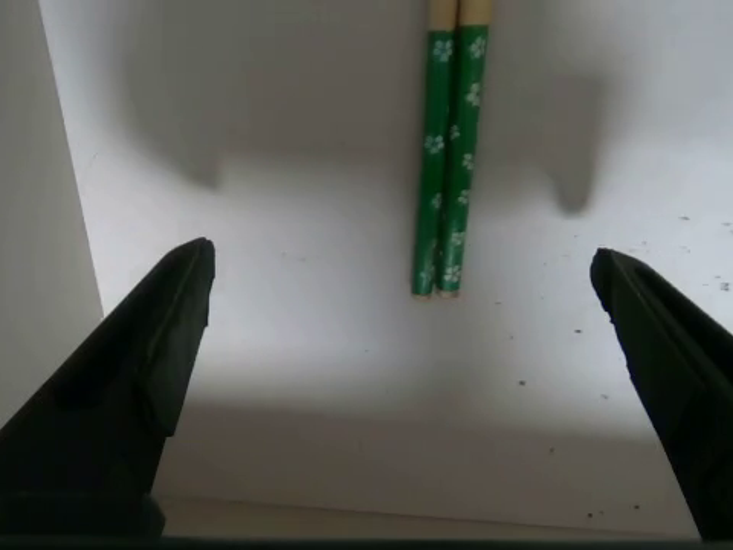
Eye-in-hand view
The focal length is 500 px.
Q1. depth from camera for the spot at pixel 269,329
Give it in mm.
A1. 164mm

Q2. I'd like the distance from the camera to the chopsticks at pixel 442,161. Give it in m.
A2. 0.132m

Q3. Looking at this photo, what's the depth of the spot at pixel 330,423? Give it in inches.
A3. 7.3in

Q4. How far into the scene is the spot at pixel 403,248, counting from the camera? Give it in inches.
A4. 5.9in

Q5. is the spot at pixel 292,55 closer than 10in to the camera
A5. yes

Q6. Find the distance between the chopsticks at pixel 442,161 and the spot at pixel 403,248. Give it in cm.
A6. 2.9cm

